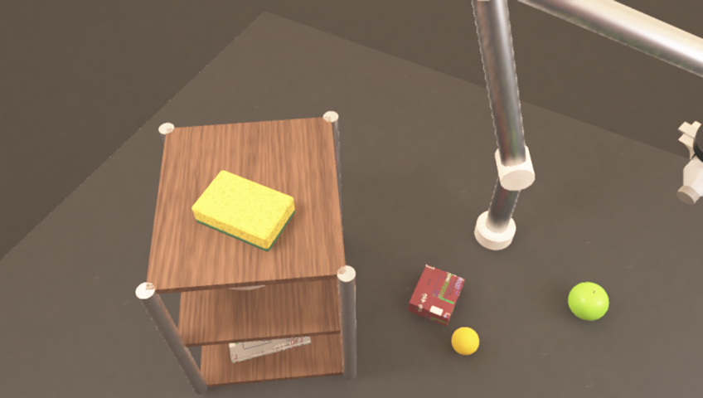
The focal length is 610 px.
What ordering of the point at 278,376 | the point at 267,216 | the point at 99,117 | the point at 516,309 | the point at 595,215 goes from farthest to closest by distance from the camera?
the point at 99,117
the point at 595,215
the point at 516,309
the point at 278,376
the point at 267,216

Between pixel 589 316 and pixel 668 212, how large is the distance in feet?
1.033

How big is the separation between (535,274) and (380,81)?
1.853 ft

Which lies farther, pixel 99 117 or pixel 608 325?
pixel 99 117

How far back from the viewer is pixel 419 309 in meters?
1.007

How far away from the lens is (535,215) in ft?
3.755

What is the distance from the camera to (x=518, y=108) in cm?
84.7

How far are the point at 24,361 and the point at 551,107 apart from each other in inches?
80.23

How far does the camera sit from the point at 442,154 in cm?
123.9

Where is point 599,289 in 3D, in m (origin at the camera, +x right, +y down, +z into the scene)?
(0.402, 0.147, 0.985)

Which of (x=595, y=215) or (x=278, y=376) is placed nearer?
(x=278, y=376)

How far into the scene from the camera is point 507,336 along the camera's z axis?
997mm

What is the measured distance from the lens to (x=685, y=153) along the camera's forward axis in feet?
7.382

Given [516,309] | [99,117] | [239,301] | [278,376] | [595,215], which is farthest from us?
[99,117]

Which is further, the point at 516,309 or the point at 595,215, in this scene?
the point at 595,215

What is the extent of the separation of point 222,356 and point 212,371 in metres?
0.028

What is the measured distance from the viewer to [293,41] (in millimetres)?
1464

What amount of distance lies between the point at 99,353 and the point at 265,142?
46.1cm

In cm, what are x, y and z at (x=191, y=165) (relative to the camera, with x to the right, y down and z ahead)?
(-21.5, -4.5, 81.9)

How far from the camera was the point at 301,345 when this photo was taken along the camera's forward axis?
980 millimetres

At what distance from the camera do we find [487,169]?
1.214m

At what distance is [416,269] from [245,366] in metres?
0.335

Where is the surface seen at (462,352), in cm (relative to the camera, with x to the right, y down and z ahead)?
(17.4, 24.2, 95.7)
